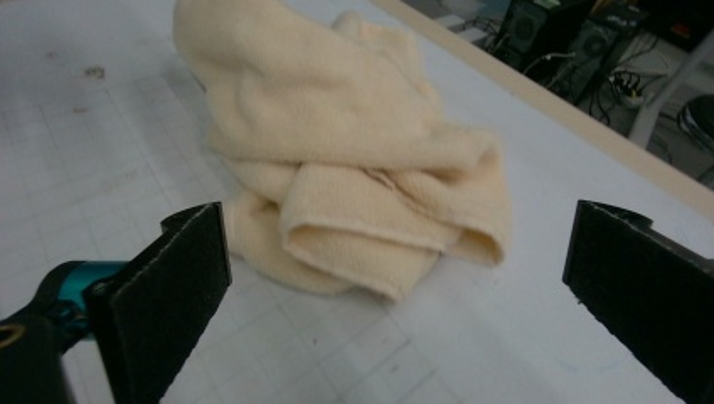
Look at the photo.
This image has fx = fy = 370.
Prompt: Estimate depth: pixel (598,248). Measure in centimetres. Return JSON.
Response: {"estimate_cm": 8.5}

Prompt: How far into the scene is pixel (194,223), counting from the camera, in centimetres? Return JSON.
Response: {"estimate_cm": 8.0}

Prompt: Compute the depth of pixel (652,239) in camera coordinates. Measure in centimetres. Return JSON.
Response: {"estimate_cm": 7.2}

Prompt: How far into the scene is pixel (177,189), counting from the camera, in centimetres? Return JSON.
Response: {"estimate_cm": 25.1}

Prompt: Out of pixel (356,288) and pixel (207,236), which is closer in? Return JSON.
Response: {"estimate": "pixel (207,236)"}

Prompt: What depth does the camera see pixel (93,359) at, in centimetres? Return JSON.
Response: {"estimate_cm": 17.8}

Prompt: How far apart, point to point, are pixel (177,189) and pixel (652,239), in centimetres? Return JSON.
Response: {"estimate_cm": 25.5}

Prompt: Tell me the distance between pixel (194,223) and pixel (93,359). Measure in centimetres. Return JSON.
Response: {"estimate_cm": 15.4}

